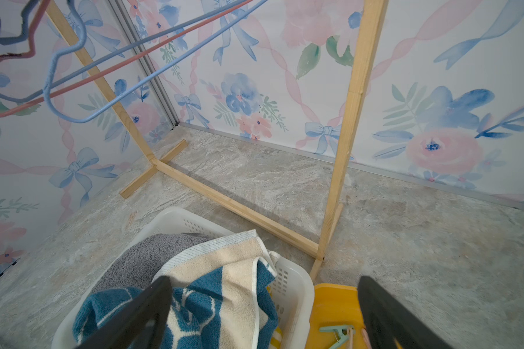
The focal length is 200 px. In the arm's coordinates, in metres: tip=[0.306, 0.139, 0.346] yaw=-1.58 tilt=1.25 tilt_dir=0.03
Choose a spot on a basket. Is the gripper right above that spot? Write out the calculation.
Basket: at (175, 221)
Spot straight below the gripper: below the image
Gap right in the image ≈ -0.235 m
Gap up in the image ≈ 0.205 m
Image right, in the arm's axes = (cos(yaw), sin(yaw)) = (cos(-1.58), sin(-1.58)) = (-0.009, -1.000)
Image up, in the arm's axes = (-sin(yaw), cos(yaw)) = (1.000, -0.009)
Move = gap right × image right + gap up × image up = -0.235 × (-0.009, -1.000) + 0.205 × (1.000, -0.009) = (0.207, 0.233) m
Target = tip + move = (0.306, 0.139) + (0.207, 0.233) = (0.513, 0.372) m
Length of the move = √(0.207² + 0.233²) = 0.312 m
Lined up (within 0.02 m)? 0.312 ≥ 0.02, so no
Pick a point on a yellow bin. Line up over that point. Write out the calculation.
Yellow bin: at (336, 309)
Spot straight below the gripper: below the image
Gap right in the image ≈ 0.088 m
Gap up in the image ≈ 0.061 m
Image right, in the arm's axes = (cos(yaw), sin(yaw)) = (cos(-1.58), sin(-1.58)) = (-0.009, -1.000)
Image up, in the arm's axes = (-sin(yaw), cos(yaw)) = (1.000, -0.009)
Move = gap right × image right + gap up × image up = 0.088 × (-0.009, -1.000) + 0.061 × (1.000, -0.009) = (0.060, -0.089) m
Target = tip + move = (0.306, 0.139) + (0.060, -0.089) = (0.366, 0.050) m
Length of the move = √(0.060² + (-0.089)²) = 0.107 m
Already lined up (within 0.02 m)? 0.107 ≥ 0.02, so no
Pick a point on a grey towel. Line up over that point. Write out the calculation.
Grey towel: at (132, 270)
Spot straight below the gripper: below the image
Gap right in the image ≈ -0.232 m
Gap up in the image ≈ 0.082 m
Image right, in the arm's axes = (cos(yaw), sin(yaw)) = (cos(-1.58), sin(-1.58)) = (-0.009, -1.000)
Image up, in the arm's axes = (-sin(yaw), cos(yaw)) = (1.000, -0.009)
Move = gap right × image right + gap up × image up = -0.232 × (-0.009, -1.000) + 0.082 × (1.000, -0.009) = (0.084, 0.231) m
Target = tip + move = (0.306, 0.139) + (0.084, 0.231) = (0.390, 0.370) m
Length of the move = √(0.084² + 0.231²) = 0.246 m
Already lined up (within 0.02 m)? 0.246 ≥ 0.02, so no
